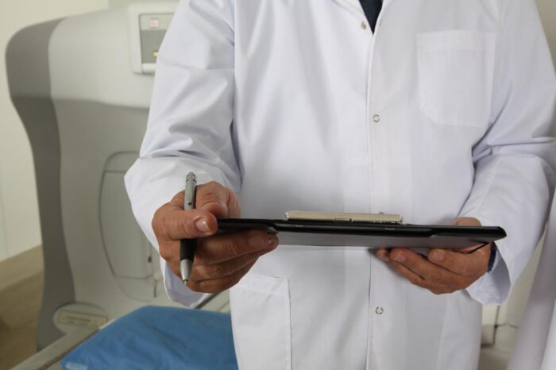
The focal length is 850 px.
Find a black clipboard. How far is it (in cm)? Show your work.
Location: (366, 233)
Edges: (218, 228), (502, 237)
Apparent size = sqrt((502 - 218)^2 + (237 - 228)^2) = 284 px
Real size: about 31.2 cm
Depth = focal length * real size / apparent size = 850 * 31.2 / 284 = 93.4 cm
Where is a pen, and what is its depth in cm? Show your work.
Location: (188, 243)
Edges: (185, 283), (191, 172)
Apparent size = sqrt((191 - 185)^2 + (283 - 172)^2) = 111 px
Real size: about 12.0 cm
Depth = focal length * real size / apparent size = 850 * 12.0 / 111 = 91.9 cm
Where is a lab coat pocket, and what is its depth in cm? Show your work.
Location: (456, 76)
Edges: (453, 31), (460, 125)
Apparent size = sqrt((460 - 453)^2 + (125 - 31)^2) = 94 px
Real size: about 13.6 cm
Depth = focal length * real size / apparent size = 850 * 13.6 / 94 = 123.0 cm
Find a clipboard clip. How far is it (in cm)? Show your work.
Location: (344, 217)
Edges: (286, 214), (403, 220)
Apparent size = sqrt((403 - 286)^2 + (220 - 214)^2) = 117 px
Real size: about 13.2 cm
Depth = focal length * real size / apparent size = 850 * 13.2 / 117 = 95.9 cm
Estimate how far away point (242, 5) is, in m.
1.189
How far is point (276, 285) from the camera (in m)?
1.223
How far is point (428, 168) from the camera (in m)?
1.220
